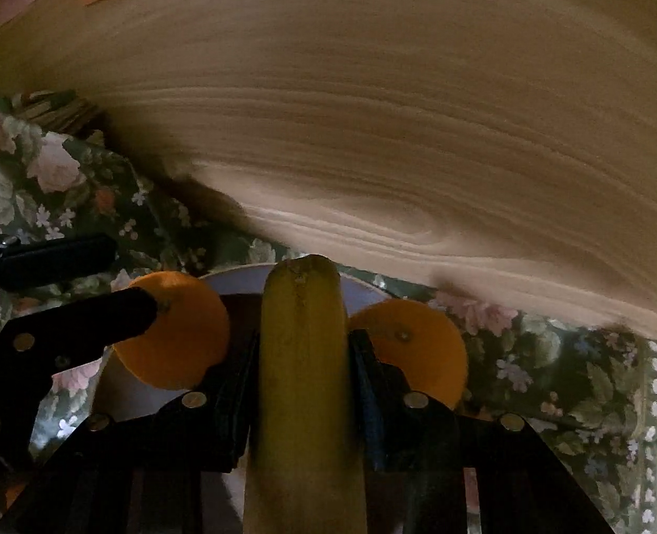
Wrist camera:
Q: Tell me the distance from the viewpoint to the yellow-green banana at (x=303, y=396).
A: Somewhere near 0.086 m.
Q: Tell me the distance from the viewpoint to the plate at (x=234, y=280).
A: Somewhere near 0.195 m.
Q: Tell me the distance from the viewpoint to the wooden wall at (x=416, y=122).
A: Somewhere near 0.148 m.
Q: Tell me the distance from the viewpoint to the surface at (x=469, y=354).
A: Somewhere near 0.183 m.
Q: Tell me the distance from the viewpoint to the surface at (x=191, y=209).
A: Somewhere near 0.239 m.
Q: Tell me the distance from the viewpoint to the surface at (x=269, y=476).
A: Somewhere near 0.072 m.
